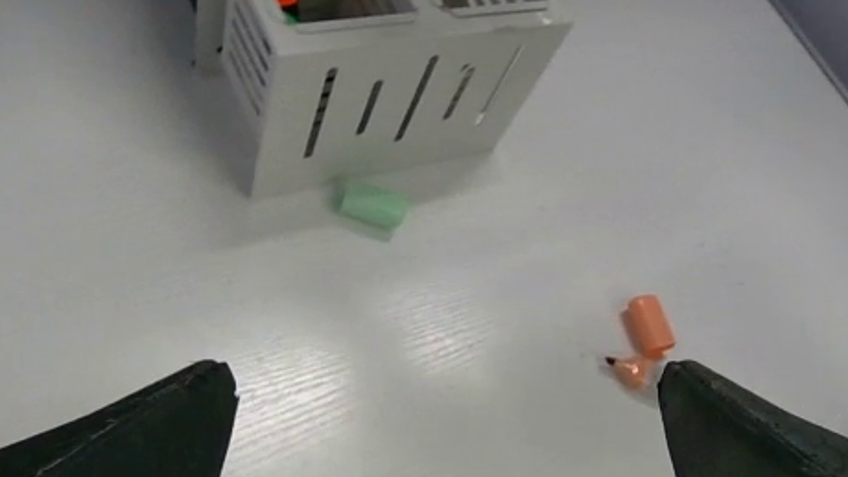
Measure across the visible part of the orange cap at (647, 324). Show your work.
Real size ≈ 4.4 cm
Edges: (636, 299), (662, 358)
Size in pixels = √((662 - 636)² + (358 - 299)²) = 64 px
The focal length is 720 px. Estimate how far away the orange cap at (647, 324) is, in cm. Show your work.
Distance from the camera = focal length × real size / size in pixels = 720 × 4.4 / 64 = 49.5 cm
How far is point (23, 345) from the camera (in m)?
0.362
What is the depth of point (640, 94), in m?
0.631
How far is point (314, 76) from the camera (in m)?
0.366
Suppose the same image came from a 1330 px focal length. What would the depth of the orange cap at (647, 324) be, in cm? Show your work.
Distance from the camera = focal length × real size / size in pixels = 1330 × 4.4 / 64 = 91.4 cm
